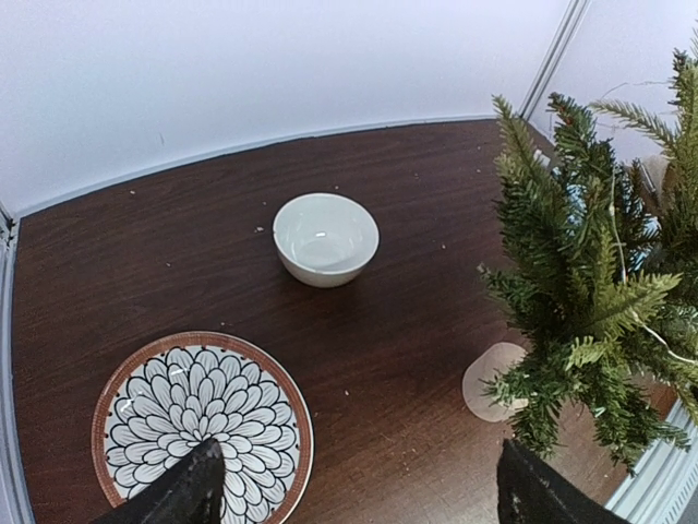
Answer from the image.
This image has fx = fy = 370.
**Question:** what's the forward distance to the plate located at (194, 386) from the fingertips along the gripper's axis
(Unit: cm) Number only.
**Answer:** 18.4

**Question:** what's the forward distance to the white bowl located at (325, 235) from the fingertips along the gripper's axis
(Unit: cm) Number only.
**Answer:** 36.4

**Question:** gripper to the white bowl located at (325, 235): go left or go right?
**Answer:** left

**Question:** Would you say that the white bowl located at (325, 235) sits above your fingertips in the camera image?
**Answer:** yes

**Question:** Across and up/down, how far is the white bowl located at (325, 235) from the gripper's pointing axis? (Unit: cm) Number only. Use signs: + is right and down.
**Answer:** [-4.6, 5.5]

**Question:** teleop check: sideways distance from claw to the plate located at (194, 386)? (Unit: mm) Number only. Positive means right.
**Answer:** -164

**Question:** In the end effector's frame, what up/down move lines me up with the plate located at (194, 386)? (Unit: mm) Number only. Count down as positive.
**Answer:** 148

